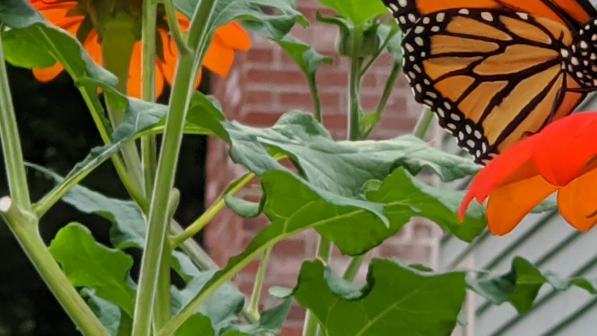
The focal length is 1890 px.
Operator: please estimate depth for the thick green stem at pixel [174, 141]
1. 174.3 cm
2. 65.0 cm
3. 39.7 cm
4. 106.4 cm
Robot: 3.
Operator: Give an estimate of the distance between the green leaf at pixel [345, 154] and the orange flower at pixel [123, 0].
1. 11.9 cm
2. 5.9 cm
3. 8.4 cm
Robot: 1.
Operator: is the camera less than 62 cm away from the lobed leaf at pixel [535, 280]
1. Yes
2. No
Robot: 1.
